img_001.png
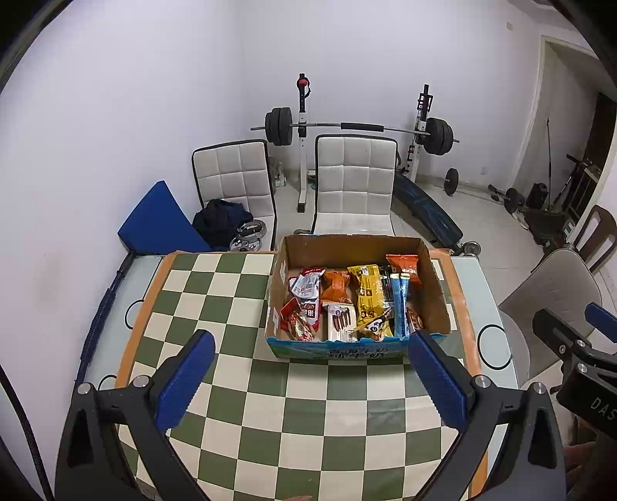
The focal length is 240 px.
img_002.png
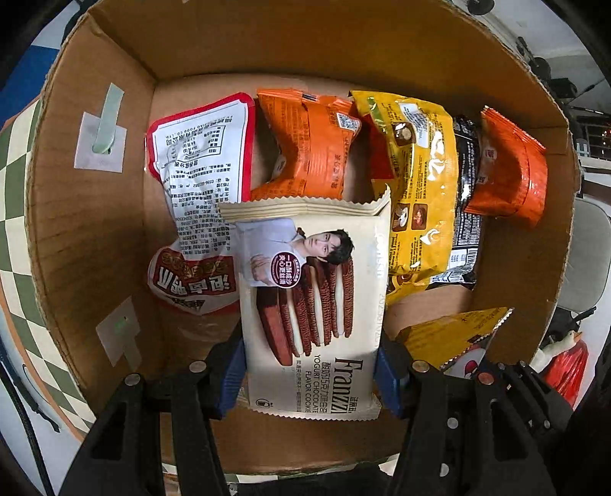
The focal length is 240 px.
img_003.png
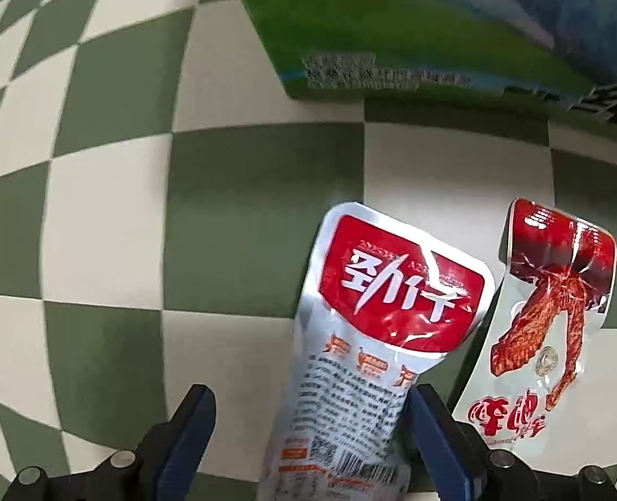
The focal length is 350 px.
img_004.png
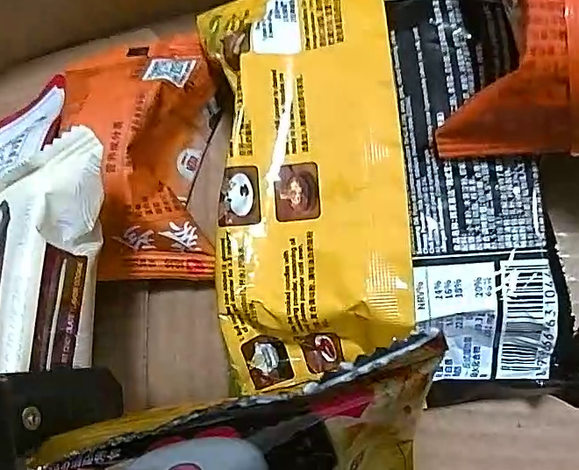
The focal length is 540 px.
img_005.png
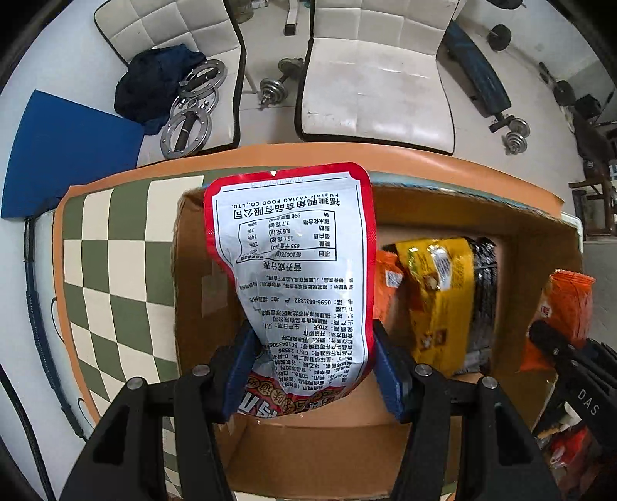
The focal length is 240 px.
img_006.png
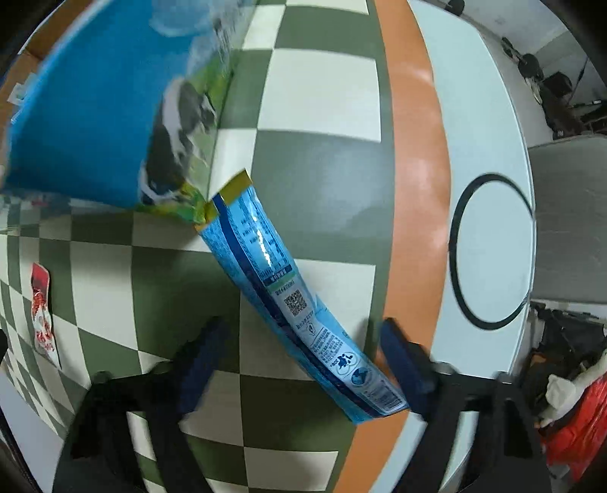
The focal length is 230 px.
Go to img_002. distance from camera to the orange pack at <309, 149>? I'd estimate 11.0 cm.
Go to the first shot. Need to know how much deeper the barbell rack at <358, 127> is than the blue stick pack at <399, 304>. Roughly 114.3 cm farther from the camera.
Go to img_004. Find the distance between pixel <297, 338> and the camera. It's about 15.9 cm away.
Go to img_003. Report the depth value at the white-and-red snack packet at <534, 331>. 11.6 cm.
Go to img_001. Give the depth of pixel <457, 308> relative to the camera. I'd estimate 52.1 cm.
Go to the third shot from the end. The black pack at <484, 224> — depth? Depth: 14.4 cm.
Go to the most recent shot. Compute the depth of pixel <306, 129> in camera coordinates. Close to 12.6 cm.
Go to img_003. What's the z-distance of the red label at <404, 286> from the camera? Roughly 11.9 cm.
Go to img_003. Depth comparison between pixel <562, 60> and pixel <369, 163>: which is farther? Pixel <369, 163>.
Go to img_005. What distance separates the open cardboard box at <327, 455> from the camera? About 19.0 cm.
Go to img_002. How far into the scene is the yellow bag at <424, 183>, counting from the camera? 12.9 cm, roughly.
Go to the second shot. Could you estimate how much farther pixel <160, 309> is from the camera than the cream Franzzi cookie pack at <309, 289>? Something like 7.6 cm.
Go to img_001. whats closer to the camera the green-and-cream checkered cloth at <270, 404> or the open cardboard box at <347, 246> It looks like the green-and-cream checkered cloth is nearer.
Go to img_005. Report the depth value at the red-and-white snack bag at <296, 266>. The depth is 8.8 cm.
